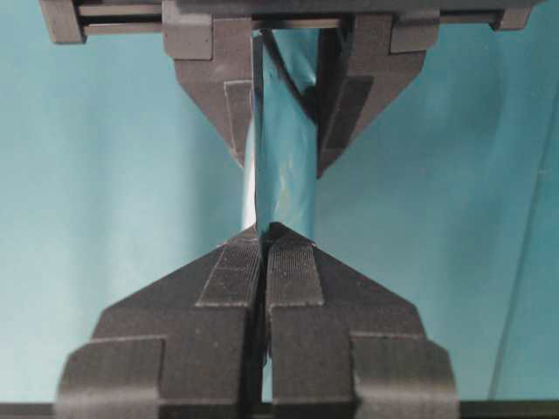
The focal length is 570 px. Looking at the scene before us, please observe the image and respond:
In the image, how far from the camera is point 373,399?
0.255 ft

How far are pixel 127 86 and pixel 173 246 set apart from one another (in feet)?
0.291

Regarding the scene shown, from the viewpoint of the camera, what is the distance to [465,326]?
1.112 ft

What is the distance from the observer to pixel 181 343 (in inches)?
3.22

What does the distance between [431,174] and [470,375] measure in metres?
0.137

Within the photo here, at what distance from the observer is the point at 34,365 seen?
340 mm

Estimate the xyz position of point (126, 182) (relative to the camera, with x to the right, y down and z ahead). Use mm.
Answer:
(-79, -18, 299)

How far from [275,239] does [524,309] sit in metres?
0.254

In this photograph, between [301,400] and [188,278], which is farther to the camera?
[188,278]

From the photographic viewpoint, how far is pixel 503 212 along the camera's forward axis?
31.2 centimetres

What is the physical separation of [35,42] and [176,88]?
70mm

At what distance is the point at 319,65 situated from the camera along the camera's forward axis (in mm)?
184

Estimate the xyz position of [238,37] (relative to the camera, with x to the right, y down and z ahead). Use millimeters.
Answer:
(-11, -51, 159)

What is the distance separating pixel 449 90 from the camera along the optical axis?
286 mm

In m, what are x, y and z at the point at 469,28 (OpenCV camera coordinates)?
(0.093, -0.092, 0.274)

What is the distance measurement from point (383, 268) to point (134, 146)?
15.2 centimetres

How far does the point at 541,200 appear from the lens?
1.016ft

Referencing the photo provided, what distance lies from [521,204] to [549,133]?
0.040 m

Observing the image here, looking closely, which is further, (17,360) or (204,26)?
(17,360)

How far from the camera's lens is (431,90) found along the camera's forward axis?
0.285m

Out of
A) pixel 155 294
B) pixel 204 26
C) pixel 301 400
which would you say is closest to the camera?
pixel 301 400

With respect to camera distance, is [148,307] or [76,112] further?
[76,112]

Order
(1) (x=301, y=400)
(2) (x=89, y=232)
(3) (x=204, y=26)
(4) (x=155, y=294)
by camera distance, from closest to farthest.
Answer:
(1) (x=301, y=400) → (4) (x=155, y=294) → (3) (x=204, y=26) → (2) (x=89, y=232)
